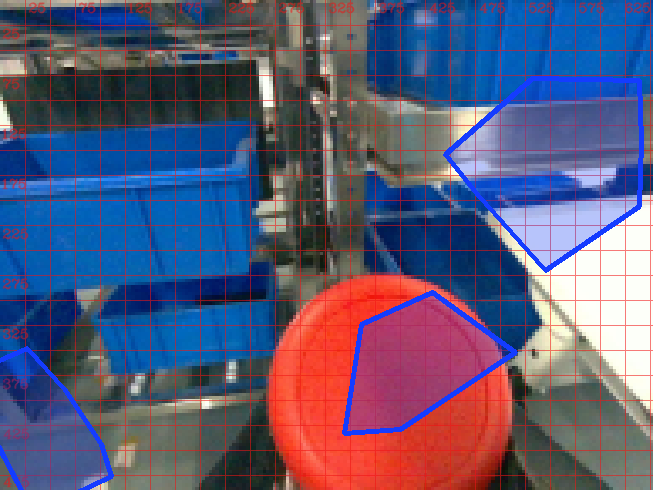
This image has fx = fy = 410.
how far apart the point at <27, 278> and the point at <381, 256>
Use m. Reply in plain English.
About 0.692 m apart.
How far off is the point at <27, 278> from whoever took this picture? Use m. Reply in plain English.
0.578 m from the camera.
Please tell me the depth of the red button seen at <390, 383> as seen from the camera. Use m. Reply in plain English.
The camera is 0.068 m from the red button seen at <390, 383>.
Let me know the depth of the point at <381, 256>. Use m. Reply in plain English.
I'd say 1.003 m.
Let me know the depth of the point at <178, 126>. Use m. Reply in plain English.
Close to 0.825 m.
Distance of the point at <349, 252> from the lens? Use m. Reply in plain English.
0.818 m from the camera.
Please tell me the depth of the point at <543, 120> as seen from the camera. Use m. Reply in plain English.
Looks like 0.558 m.
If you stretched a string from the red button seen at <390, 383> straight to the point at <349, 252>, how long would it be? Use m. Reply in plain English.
I get 0.750 m.
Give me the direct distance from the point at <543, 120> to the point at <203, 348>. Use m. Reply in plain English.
0.842 m or so.
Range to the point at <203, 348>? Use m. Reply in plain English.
It's 0.989 m away.
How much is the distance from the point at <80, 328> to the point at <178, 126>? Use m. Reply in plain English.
Close to 0.698 m.
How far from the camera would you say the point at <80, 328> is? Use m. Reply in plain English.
It's roughly 1.156 m from the lens.
